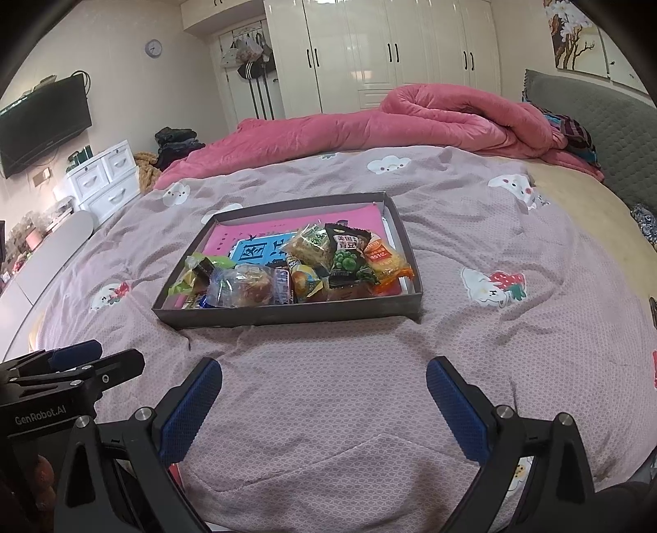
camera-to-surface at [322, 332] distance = 238 mm
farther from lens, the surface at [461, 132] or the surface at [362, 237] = the surface at [461, 132]
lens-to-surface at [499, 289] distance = 233 mm
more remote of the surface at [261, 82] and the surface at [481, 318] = the surface at [261, 82]
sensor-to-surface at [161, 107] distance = 1568 mm
